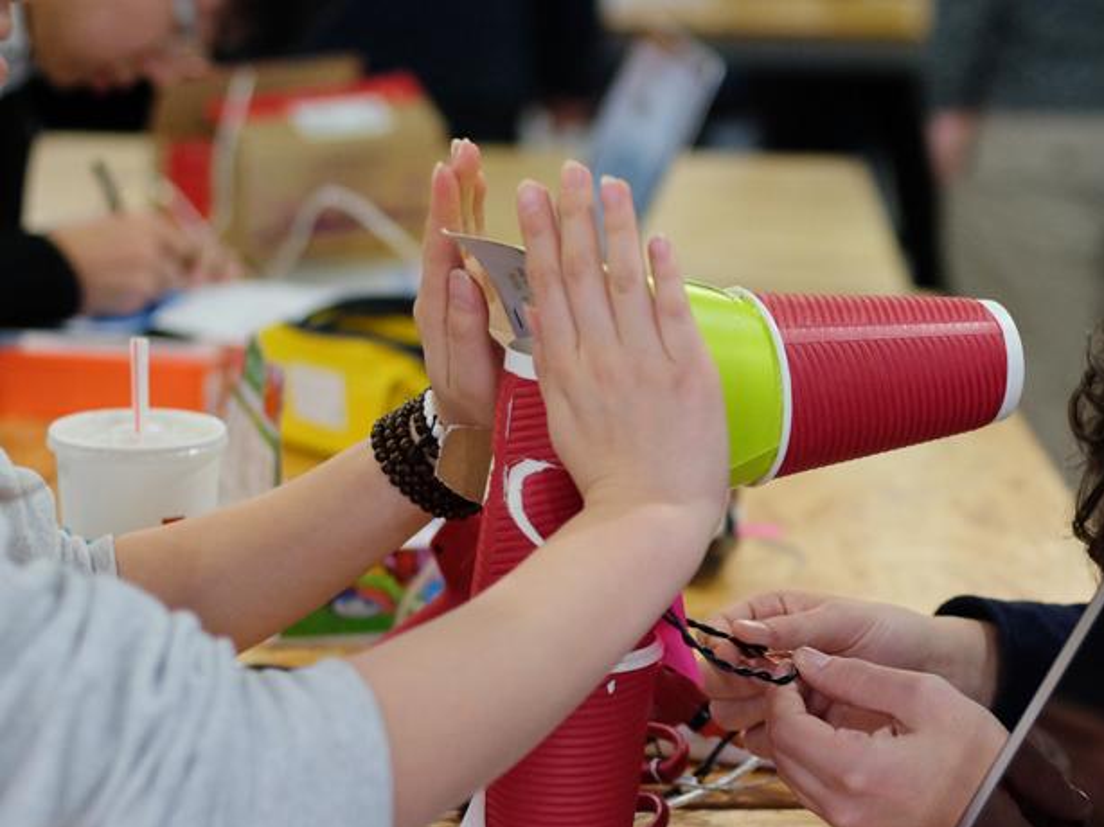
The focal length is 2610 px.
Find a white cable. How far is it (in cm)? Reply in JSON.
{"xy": [229, 144], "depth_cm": 222.8}
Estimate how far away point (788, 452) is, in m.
1.220
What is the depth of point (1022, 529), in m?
1.744
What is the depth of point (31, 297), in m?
1.940
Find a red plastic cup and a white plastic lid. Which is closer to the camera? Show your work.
Red plastic cup: at (889, 373), depth ≈ 123.3 cm
White plastic lid: at (124, 437), depth ≈ 149.2 cm
Compare the depths: 123.3 < 149.2
Closer to the camera: red plastic cup
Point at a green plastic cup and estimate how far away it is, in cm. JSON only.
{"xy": [743, 376], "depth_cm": 119.6}
